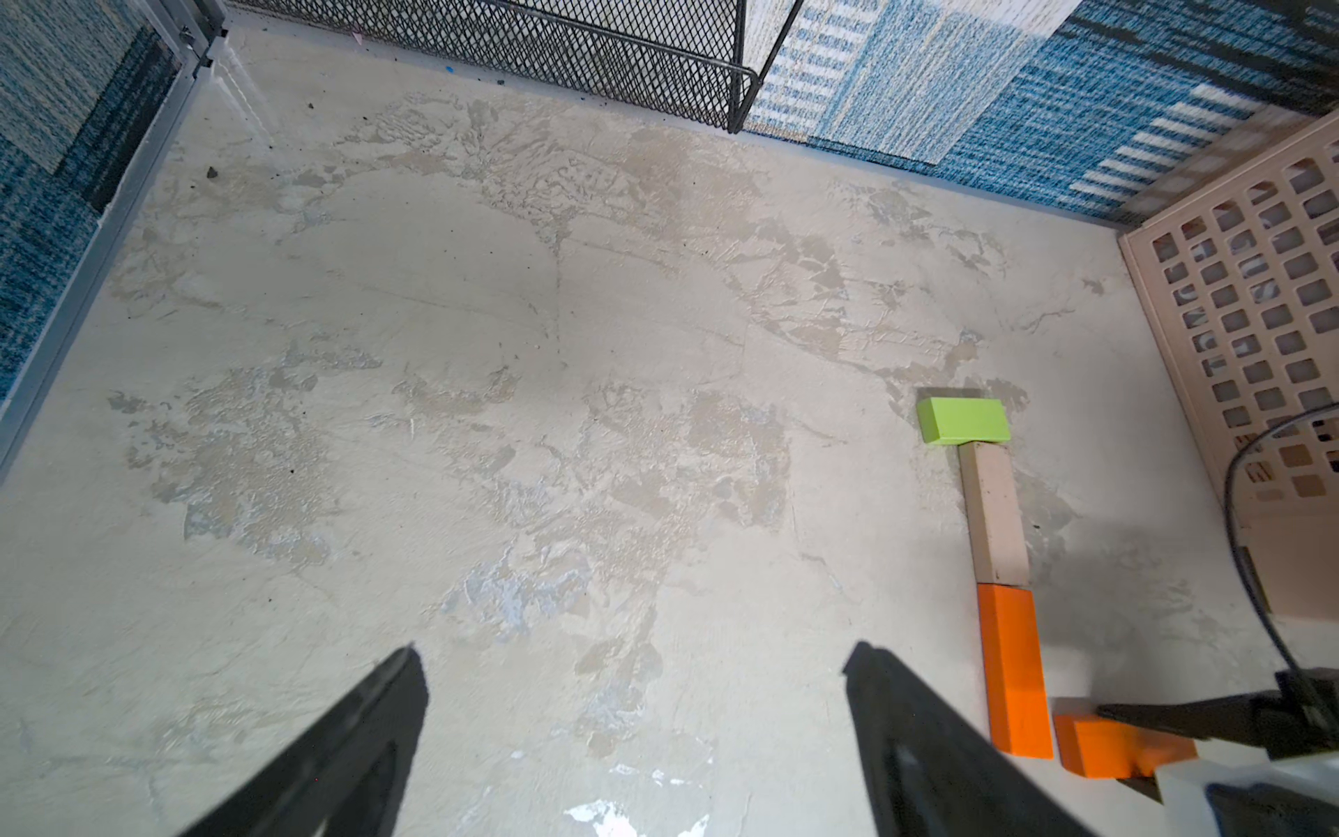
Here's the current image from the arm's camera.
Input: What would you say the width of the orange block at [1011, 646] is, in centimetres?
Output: 3.4
